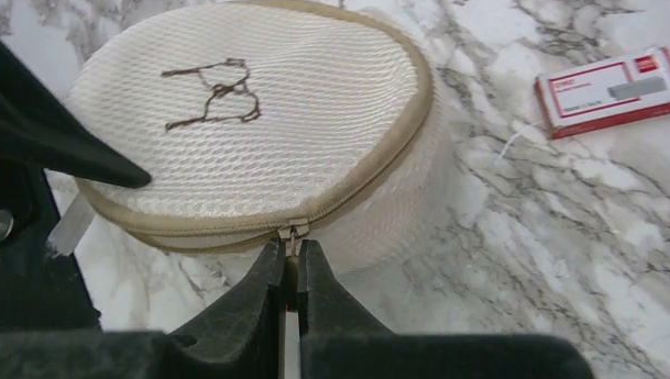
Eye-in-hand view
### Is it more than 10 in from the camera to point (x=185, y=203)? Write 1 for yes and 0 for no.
0

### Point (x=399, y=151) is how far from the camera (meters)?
Point (x=399, y=151) sits about 0.17 m away.

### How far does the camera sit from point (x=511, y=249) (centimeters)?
Looks like 28 cm.

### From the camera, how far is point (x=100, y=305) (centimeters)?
The depth is 35 cm.

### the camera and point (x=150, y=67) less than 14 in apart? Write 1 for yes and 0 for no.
1

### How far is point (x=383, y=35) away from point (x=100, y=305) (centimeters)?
I'd say 28 cm.

